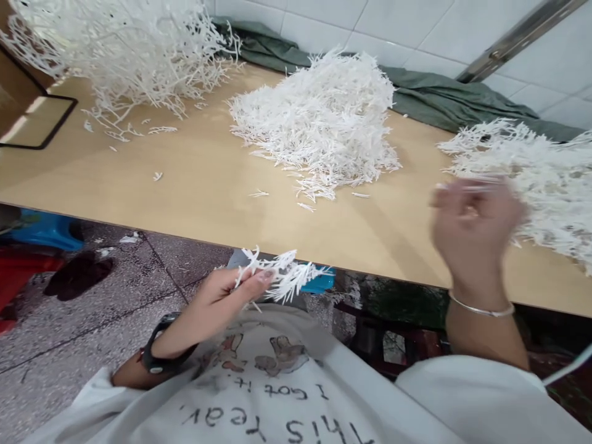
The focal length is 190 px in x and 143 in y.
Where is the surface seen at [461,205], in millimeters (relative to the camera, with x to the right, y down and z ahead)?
(139, -19, 196)

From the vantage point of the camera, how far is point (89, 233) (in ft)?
2.622

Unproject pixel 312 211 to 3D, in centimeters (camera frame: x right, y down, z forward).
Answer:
(2.5, -2.3, 31.8)

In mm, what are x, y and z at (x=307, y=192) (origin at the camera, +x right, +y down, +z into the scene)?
(16, -64, 327)

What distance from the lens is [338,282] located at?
1159 mm

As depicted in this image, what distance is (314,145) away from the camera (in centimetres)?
32.6

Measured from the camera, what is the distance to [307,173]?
350 mm

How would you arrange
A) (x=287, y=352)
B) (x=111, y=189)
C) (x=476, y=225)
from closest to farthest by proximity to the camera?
1. (x=476, y=225)
2. (x=111, y=189)
3. (x=287, y=352)

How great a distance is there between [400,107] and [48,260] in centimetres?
141.0

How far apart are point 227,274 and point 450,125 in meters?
0.713

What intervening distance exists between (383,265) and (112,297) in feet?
3.529

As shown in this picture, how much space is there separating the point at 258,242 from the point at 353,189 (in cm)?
21.7

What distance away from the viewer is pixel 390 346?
3.504ft

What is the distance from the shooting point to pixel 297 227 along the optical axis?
0.301m

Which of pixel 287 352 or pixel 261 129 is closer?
pixel 287 352

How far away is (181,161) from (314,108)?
22.1 cm

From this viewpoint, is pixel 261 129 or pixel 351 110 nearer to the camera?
pixel 351 110

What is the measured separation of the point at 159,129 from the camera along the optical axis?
0.945 feet

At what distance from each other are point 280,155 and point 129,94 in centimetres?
29.6

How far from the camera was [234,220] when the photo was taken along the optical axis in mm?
267

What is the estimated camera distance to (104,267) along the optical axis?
2.430ft

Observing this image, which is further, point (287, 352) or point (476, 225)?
point (287, 352)

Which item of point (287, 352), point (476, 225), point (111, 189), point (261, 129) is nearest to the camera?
point (476, 225)
